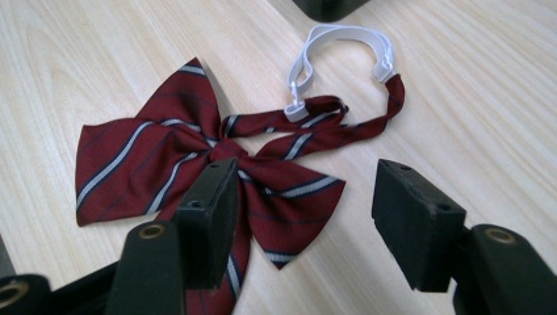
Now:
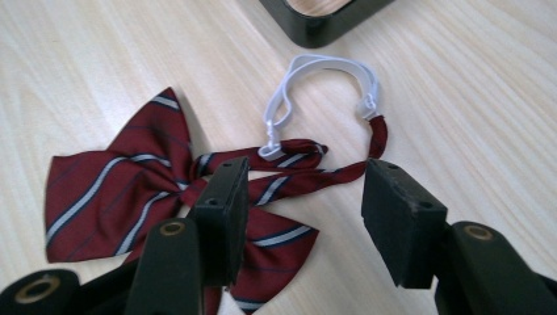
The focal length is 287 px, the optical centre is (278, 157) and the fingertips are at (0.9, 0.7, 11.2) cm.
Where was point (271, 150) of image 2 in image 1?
[296, 108]
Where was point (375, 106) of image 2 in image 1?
[391, 66]
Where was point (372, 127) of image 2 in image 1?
[388, 89]
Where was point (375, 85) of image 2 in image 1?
[389, 49]
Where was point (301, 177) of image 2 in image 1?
[325, 133]
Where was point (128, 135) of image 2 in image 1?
[155, 103]
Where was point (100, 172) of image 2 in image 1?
[130, 137]
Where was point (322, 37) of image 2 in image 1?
[336, 12]
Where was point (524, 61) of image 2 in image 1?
[526, 26]
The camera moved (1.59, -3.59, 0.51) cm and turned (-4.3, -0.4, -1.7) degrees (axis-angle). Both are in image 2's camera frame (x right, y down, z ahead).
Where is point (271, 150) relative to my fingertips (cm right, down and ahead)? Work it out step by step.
Match in image 1: (296, 108)
Lens distortion: small
With the camera's turn undone = (296, 108) rotated by (4.3, 0.4, 1.7) degrees = (300, 86)
Shift in y = 86 - 150 = -64 px
Pixels from centre = 86 - 157 = -71 px
Depth = (focal length * move down - pixels from centre * move ahead) / shift = (287 * (-3.59) - (-71) * 0.51) / (-64) = (-1030.33 - (-36.21)) / (-64) = -994.12 / (-64) = 15.5 cm
Right of the camera = (x - centre x) * depth / focal length = (271 - 278) * 15.5 / 287 = -0.4 cm
Down from the camera = (y - centre y) * depth / focal length = (150 - 157) * 15.5 / 287 = -0.4 cm
Offset = (right, down, depth) - fingertips = (-0.4, -0.4, 15.5) - (0.9, 0.7, 11.2) = (-1.3, -1.1, 4.3) cm
Between the fingers? no
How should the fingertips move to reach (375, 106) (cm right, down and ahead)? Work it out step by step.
Match in image 1: (391, 66)
Lens distortion: small
With the camera's turn undone = (391, 66) rotated by (4.3, 0.4, 1.7) degrees = (399, 45)
Shift in y = 45 - 106 = -61 px
Pixels from centre = 45 - 157 = -112 px
Depth = (focal length * move down - pixels from centre * move ahead) / shift = (287 * (-3.59) - (-112) * 0.51) / (-61) = (-1030.33 - (-57.12)) / (-61) = -973.21 / (-61) = 16.0 cm
Right of the camera = (x - centre x) * depth / focal length = (375 - 278) * 16.0 / 287 = 5.4 cm
Down from the camera = (y - centre y) * depth / focal length = (106 - 157) * 16.0 / 287 = -2.8 cm
Offset = (right, down, depth) - fingertips = (5.4, -2.8, 16.0) - (0.9, 0.7, 11.2) = (4.5, -3.5, 4.8) cm
Between the fingers? no
